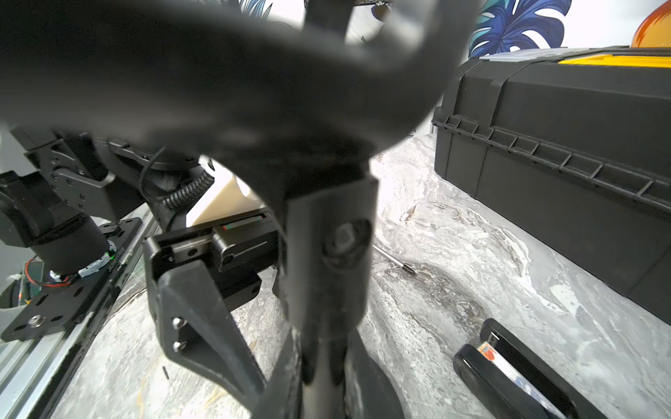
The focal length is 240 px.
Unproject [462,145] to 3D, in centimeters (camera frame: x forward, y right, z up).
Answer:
(37.7, 22.1, 8.9)

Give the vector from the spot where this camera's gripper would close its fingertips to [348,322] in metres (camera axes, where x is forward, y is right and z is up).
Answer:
(-0.028, 0.006, 0.019)

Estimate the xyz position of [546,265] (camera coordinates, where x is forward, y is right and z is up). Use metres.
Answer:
(0.272, 0.258, -0.066)

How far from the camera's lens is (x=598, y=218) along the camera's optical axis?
23.3 centimetres

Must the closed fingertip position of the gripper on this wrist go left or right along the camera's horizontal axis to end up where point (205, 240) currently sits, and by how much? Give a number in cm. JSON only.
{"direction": "left", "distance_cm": 7.2}

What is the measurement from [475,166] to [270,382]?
40.3cm

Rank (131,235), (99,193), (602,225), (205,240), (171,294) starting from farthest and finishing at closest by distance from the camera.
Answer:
(131,235), (602,225), (99,193), (205,240), (171,294)

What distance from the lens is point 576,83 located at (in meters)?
0.234

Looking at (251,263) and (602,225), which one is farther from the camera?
(602,225)

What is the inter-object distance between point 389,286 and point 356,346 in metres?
0.207

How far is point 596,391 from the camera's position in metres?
0.178

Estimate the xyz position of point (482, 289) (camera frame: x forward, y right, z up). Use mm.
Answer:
(255, 171, -86)

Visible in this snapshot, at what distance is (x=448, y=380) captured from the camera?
0.192 m

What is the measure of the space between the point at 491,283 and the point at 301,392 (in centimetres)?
27.1

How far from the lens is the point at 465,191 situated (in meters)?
0.405

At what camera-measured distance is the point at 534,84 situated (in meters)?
0.267

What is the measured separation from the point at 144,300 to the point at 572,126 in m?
0.511

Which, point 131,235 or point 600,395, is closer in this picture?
point 600,395

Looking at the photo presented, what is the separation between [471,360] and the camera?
178 mm

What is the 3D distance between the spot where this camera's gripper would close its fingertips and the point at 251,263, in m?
0.073

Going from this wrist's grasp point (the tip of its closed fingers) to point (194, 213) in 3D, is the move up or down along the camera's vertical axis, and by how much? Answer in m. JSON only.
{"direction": "up", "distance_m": 0.046}

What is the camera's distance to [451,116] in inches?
15.02

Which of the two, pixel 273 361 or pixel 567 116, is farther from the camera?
pixel 567 116

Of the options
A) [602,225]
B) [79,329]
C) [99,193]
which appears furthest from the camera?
[79,329]

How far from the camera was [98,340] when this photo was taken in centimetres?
25.0

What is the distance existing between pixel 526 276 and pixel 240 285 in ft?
0.996

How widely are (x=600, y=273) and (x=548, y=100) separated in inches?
7.11
